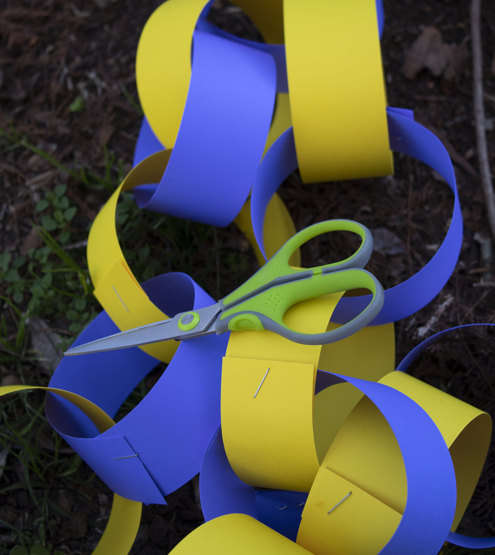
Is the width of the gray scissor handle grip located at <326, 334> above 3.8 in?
no
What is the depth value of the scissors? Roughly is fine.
19 in
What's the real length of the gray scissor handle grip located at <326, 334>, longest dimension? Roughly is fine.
4 in
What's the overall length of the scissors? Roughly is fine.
8 in
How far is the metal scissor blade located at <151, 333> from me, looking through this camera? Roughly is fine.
19 in
